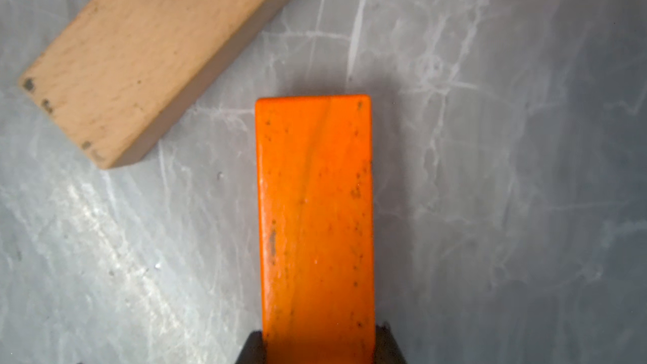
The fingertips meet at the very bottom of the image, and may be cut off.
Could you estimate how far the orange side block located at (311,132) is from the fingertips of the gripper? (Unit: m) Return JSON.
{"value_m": 0.057}
